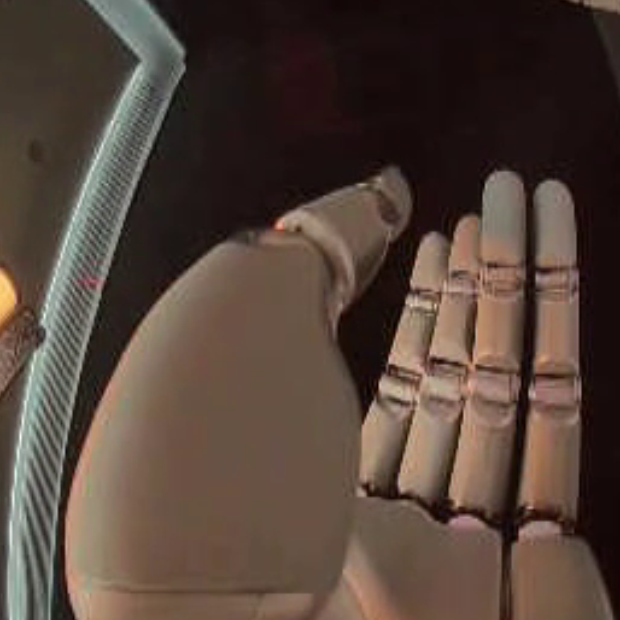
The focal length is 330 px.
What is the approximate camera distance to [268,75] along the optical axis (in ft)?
3.659

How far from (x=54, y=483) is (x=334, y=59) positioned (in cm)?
176.6

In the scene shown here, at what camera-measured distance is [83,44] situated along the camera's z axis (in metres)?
1.078

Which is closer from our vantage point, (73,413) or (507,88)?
(507,88)

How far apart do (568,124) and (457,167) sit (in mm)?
305

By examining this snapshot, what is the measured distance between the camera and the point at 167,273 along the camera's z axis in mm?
1102

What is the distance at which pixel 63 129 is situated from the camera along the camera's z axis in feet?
3.626

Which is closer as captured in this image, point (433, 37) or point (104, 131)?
point (433, 37)

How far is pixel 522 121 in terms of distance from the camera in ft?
2.125

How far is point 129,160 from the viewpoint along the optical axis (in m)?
1.379

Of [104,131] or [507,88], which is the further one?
[104,131]

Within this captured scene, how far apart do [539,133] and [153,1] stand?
1589 mm

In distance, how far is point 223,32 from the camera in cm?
138.6

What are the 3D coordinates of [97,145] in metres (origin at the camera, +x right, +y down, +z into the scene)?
(-0.985, -0.599, 1.259)

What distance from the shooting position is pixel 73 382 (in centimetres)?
121.5

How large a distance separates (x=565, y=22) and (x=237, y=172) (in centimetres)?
111.4

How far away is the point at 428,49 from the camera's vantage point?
0.822 meters

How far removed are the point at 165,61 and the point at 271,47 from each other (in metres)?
0.632

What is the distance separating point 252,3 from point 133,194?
0.909 meters

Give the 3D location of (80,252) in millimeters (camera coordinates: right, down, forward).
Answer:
(-1016, -201, 1240)

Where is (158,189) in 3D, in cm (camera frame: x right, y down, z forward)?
(-65.0, -40.9, 128.0)
